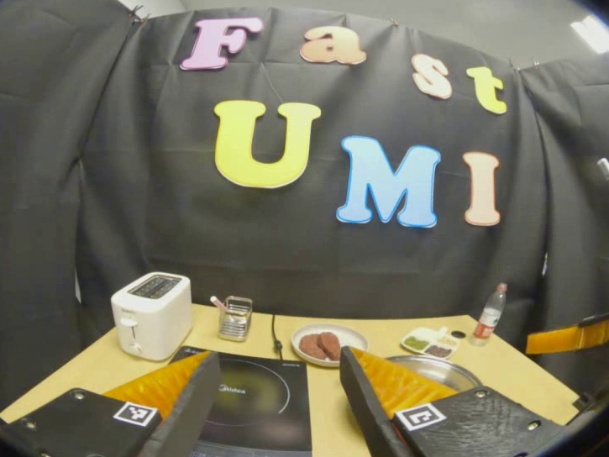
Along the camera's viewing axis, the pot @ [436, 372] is 50.6 centimeters out.
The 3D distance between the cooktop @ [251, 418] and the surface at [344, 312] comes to 63.9 centimeters.
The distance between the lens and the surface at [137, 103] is 76.5 centimeters.
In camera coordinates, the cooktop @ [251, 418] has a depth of 33.0 centimeters.
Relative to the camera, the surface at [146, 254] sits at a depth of 84.4 centimeters.
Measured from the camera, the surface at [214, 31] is 75.6 centimeters away.
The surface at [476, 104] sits 87.1 centimeters from the camera.
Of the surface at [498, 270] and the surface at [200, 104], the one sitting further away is the surface at [498, 270].
